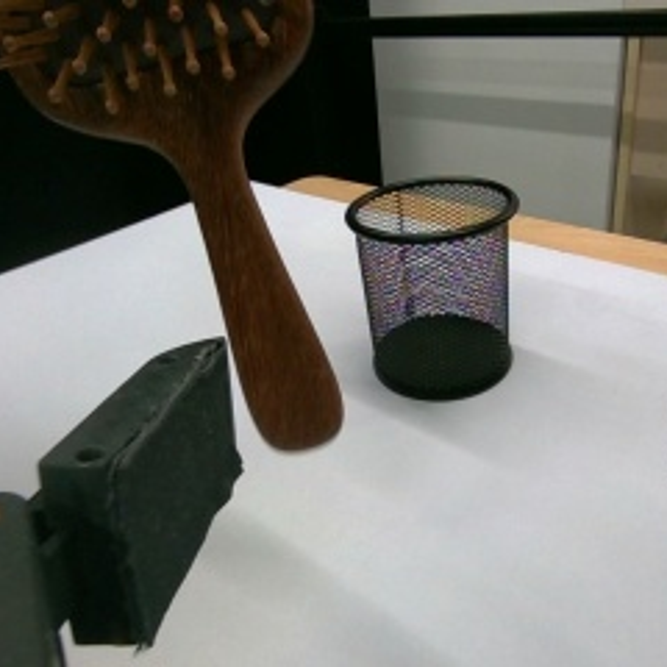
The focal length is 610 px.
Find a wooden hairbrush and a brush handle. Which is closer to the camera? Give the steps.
Wooden hairbrush: pixel (154, 73), depth ~ 15.5 cm
Brush handle: pixel (282, 359), depth ~ 18.7 cm
Compare the depths: 15.5 < 18.7
Closer: wooden hairbrush
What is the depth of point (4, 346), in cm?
42.7
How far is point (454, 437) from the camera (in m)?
0.308
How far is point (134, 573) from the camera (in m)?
0.067
